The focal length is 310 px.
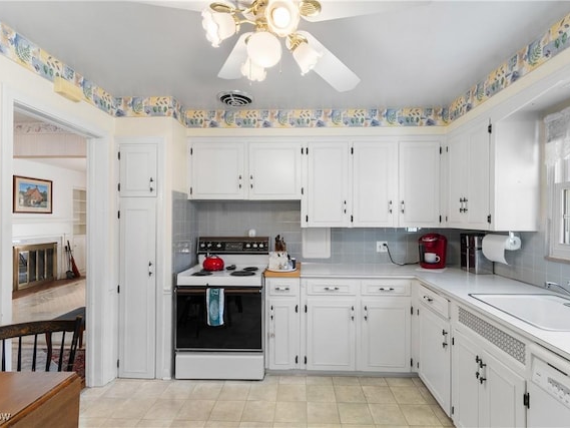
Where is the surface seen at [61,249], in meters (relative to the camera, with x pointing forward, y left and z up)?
(6.44, 4.81, -0.75)

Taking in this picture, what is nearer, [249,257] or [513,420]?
[513,420]

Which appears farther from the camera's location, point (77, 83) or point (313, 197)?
point (313, 197)

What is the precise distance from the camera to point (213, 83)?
2370 millimetres

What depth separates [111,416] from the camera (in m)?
2.14

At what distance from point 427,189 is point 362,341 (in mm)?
1522

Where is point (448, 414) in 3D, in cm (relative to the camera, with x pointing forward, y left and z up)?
(211, -110, -136)

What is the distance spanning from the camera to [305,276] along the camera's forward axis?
2708mm

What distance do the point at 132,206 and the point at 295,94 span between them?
1.70m

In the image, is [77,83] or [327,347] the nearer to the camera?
[77,83]

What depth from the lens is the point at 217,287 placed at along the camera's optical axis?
2.59m

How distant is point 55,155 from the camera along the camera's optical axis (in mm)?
3509

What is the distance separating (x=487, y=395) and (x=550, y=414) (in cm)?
47

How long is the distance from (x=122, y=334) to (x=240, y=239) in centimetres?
136

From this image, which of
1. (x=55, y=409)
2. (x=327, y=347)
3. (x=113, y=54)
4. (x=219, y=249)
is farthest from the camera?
(x=219, y=249)

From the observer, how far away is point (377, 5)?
106cm

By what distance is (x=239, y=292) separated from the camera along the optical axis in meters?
2.59

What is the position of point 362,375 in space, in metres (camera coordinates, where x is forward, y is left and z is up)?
(2.74, -0.68, -1.43)

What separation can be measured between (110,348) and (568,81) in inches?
143

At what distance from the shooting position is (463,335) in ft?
6.23

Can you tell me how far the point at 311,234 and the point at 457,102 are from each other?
1.81 metres

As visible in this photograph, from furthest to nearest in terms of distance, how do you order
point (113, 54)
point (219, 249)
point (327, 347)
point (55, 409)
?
point (219, 249)
point (327, 347)
point (113, 54)
point (55, 409)

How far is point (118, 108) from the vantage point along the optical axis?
8.79 feet
